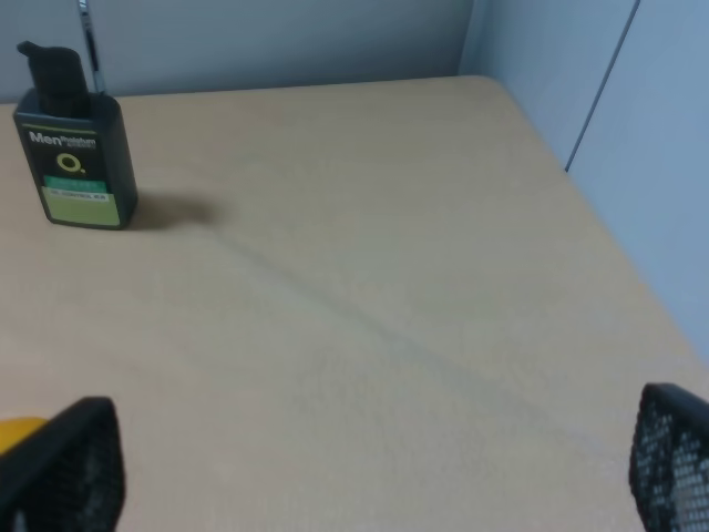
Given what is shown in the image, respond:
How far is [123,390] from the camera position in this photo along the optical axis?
424mm

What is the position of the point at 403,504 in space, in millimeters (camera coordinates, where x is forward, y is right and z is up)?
(382, 30, -133)

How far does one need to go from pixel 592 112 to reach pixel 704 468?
19.11 inches

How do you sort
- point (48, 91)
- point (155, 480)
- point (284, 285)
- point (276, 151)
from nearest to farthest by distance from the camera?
1. point (155, 480)
2. point (48, 91)
3. point (284, 285)
4. point (276, 151)

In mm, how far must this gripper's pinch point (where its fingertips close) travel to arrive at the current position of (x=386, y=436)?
299

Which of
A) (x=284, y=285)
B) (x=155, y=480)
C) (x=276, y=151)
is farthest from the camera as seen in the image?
(x=276, y=151)

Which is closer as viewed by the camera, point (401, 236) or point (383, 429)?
point (383, 429)

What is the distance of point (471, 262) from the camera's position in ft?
1.681

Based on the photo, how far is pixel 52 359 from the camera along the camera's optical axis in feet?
1.432

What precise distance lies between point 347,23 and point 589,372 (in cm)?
41.5

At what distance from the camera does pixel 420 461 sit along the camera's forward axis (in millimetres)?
400

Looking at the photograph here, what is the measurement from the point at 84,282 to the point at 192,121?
202mm

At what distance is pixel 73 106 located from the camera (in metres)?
0.441

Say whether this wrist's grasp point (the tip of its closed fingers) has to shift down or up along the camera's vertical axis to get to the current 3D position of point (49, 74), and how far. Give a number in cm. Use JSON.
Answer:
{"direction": "up", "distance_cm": 15.3}

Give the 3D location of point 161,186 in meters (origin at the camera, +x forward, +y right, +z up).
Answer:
(0.554, -0.157, 0.069)

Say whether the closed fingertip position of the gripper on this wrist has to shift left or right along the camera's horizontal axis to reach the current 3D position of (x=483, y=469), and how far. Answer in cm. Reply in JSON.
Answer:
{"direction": "right", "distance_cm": 7.4}

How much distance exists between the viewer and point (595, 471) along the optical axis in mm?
401

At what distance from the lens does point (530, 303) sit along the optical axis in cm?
48.8

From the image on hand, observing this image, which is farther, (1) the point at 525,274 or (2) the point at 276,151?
(2) the point at 276,151

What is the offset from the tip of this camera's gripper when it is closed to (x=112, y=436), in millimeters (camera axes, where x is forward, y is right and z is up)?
(1, -48, 1)

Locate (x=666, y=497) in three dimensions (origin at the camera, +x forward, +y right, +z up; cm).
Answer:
(11.5, 5.4, -3.9)

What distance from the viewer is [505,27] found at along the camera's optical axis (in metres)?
0.658

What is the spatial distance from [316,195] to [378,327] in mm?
144

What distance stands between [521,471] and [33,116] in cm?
38.3

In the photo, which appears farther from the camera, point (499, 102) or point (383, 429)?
point (499, 102)

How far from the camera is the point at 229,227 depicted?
1.723ft

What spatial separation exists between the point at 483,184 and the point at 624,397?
21.8 cm
